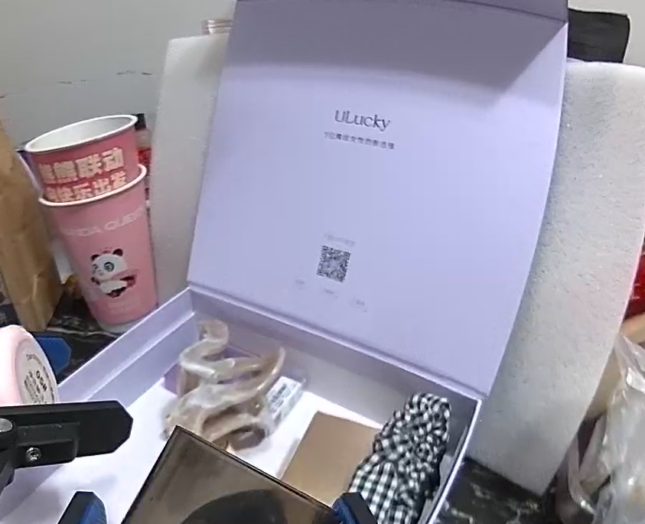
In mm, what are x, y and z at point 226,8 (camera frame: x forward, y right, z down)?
(472, -88, -291)

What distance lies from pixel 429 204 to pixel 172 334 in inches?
7.95

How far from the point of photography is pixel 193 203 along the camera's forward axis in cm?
34.5

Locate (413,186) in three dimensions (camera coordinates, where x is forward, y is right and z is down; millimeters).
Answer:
(265, 52, -44)

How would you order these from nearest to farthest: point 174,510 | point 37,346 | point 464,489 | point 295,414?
point 174,510 → point 37,346 → point 464,489 → point 295,414

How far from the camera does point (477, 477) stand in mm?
270

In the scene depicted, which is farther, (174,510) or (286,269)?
(286,269)

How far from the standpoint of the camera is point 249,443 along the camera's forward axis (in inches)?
10.80

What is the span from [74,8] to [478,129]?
1.770ft

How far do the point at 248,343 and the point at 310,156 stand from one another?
139 mm

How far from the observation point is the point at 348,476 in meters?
0.22

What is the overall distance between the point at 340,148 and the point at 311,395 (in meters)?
0.17

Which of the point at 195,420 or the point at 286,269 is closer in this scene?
the point at 195,420

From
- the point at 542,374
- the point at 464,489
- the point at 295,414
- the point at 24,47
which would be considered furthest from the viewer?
the point at 24,47

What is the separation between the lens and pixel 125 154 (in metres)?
0.32

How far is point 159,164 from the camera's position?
0.35 metres

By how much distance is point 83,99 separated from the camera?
0.57m

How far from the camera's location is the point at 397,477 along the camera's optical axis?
20.7 cm

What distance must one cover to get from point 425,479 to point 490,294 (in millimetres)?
104

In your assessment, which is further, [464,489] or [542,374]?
[464,489]

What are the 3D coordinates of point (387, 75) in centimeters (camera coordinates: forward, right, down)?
(26.8, 4.3, -11.3)

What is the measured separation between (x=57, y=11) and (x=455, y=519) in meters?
0.71

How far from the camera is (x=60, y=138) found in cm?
34.0
